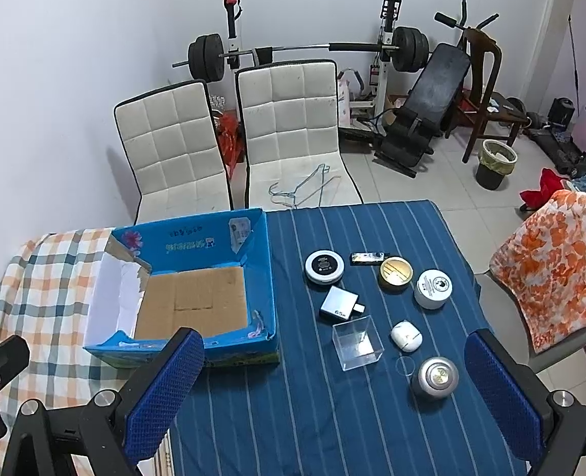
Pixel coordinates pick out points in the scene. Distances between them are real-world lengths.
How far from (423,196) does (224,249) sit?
147.5cm

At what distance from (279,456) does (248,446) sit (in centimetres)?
5.1

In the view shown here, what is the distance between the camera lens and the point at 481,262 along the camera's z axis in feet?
4.668

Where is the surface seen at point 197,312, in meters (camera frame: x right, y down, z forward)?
(-0.186, 0.142, 0.576)

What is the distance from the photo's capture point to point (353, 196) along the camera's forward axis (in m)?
1.159

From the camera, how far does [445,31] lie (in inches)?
70.30

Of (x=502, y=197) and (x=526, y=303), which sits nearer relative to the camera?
(x=526, y=303)

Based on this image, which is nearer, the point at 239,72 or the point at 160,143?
the point at 239,72

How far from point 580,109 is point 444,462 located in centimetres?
358.3

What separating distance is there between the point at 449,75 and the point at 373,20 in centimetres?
68.6

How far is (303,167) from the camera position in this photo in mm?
1287

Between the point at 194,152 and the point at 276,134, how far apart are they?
34.8 centimetres

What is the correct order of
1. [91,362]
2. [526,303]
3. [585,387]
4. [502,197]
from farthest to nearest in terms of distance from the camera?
[502,197] → [585,387] → [526,303] → [91,362]

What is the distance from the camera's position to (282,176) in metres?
1.259

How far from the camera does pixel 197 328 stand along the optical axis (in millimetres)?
554

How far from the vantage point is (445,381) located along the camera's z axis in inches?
15.97

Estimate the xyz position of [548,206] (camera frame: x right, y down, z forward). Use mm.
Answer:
(713, -93, 665)

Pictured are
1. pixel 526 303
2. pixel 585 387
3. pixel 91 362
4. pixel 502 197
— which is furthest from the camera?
pixel 502 197

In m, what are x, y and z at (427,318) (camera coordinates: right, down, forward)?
(0.247, 0.150, 0.530)

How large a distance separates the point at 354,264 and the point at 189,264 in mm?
339

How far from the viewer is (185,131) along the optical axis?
3.819 ft

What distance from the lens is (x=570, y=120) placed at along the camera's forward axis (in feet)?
6.840
